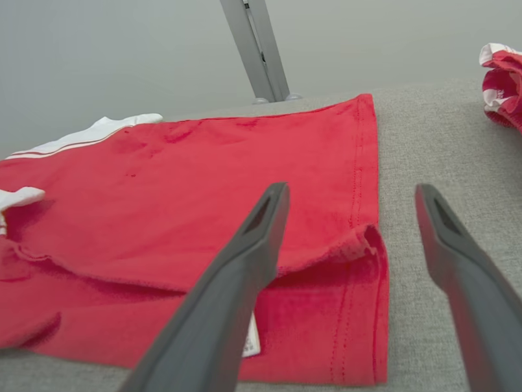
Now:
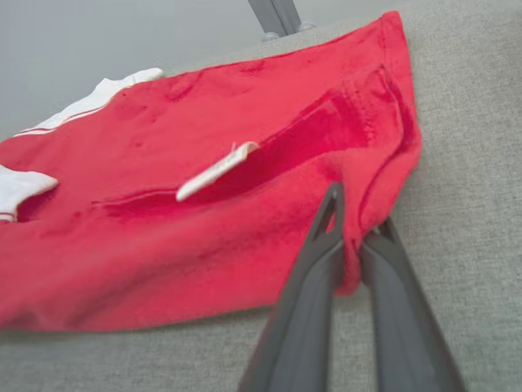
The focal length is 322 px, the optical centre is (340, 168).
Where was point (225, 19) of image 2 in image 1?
[221, 82]
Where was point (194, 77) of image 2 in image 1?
[193, 124]
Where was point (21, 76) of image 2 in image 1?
[10, 105]
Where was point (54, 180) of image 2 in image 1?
[43, 193]
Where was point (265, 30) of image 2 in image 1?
[256, 95]
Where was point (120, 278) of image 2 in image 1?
[110, 280]
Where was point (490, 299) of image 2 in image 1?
[424, 311]
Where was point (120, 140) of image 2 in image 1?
[116, 169]
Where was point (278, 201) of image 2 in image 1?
hidden
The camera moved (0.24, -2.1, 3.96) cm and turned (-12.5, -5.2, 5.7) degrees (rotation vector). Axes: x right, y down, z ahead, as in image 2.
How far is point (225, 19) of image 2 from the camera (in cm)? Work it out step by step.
In image 1: (221, 82)
Lens distortion: small
Corrected for the turn = (221, 82) rotated by (12.5, 5.2, -5.7) degrees = (233, 17)
Shift in x = 233 - 225 = 8 px, too small to triangulate
Estimated depth: about 58.7 cm
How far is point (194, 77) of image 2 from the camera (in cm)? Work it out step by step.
In image 1: (193, 124)
Lens distortion: small
Corrected for the turn = (193, 124) rotated by (12.5, 5.2, -5.7) degrees = (214, 66)
Shift in x = 214 - 194 = 20 px
Pixels from centre = 214 - 340 = -126 px
Depth = (focal length * move right - pixels from centre * move ahead) / shift = (322 * 0.24 - (-126) * 3.96) / 20 = (77.28 - (-498.96)) / 20 = 576.24 / 20 = 28.8 cm
